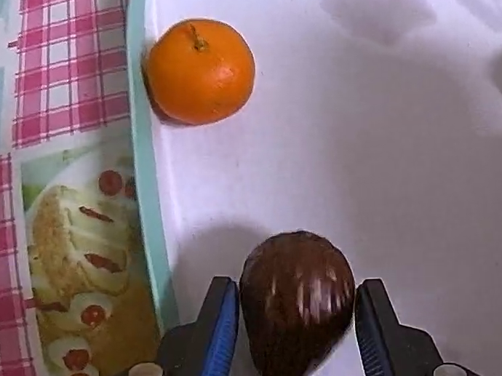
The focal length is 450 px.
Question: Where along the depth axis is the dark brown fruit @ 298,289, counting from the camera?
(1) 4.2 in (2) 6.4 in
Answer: (1) 4.2 in

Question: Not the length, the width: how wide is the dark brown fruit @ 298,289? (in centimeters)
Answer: 3.0 cm.

